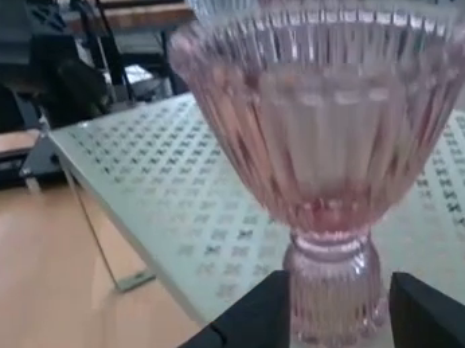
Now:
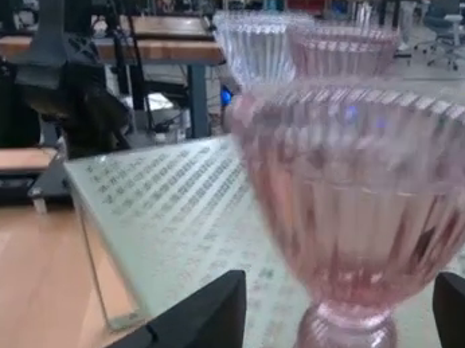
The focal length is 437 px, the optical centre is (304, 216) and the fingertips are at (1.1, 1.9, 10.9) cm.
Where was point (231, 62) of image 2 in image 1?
[199, 13]
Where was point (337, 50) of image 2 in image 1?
out of view
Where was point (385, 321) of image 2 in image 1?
[364, 243]
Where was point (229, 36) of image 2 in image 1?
out of view
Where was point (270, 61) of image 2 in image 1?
[236, 6]
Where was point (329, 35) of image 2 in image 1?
out of view
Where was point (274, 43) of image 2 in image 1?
out of view
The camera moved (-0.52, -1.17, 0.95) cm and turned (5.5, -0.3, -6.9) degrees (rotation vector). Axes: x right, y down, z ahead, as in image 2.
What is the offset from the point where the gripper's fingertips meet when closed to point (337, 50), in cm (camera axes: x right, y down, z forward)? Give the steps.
In image 1: out of view, so can't triangulate
Estimated depth ≈ 23.7 cm
Right of the camera = (x - centre x) · depth / focal length = (337 - 304) · 23.7 / 437 = 1.8 cm
Down from the camera = (y - centre y) · depth / focal length = (50 - 216) · 23.7 / 437 = -9.0 cm
From the fingertips = (right, down, depth) - fingertips = (1.8, -9.0, 23.7) - (1.1, 1.9, 10.9) = (0.7, -10.9, 12.8) cm
Would closing now pinch that exact spot? no
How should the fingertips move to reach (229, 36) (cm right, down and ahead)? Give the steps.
In image 1: out of view, so can't triangulate
Estimated depth ≈ 28.7 cm
Right of the camera = (x - centre x) · depth / focal length = (229 - 304) · 28.7 / 437 = -4.9 cm
Down from the camera = (y - centre y) · depth / focal length = (36 - 216) · 28.7 / 437 = -11.8 cm
From the fingertips = (right, down, depth) - fingertips = (-4.9, -11.8, 28.7) - (1.1, 1.9, 10.9) = (-6.0, -13.7, 17.8) cm
Would closing now pinch that exact spot? no
